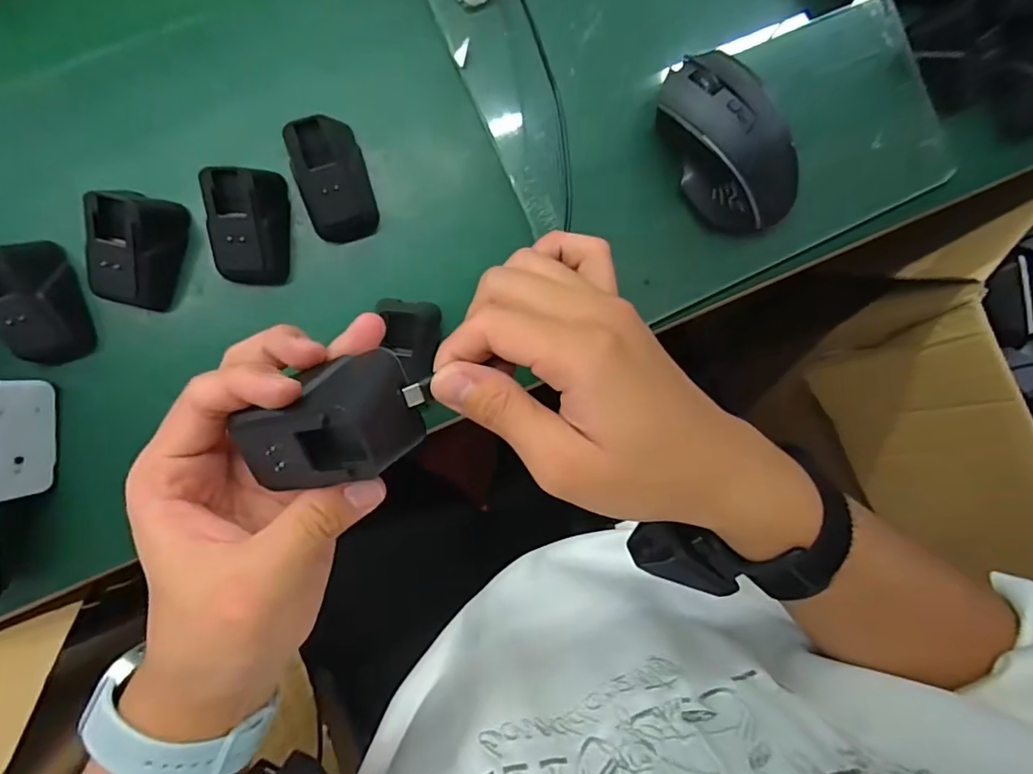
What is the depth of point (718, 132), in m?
0.321
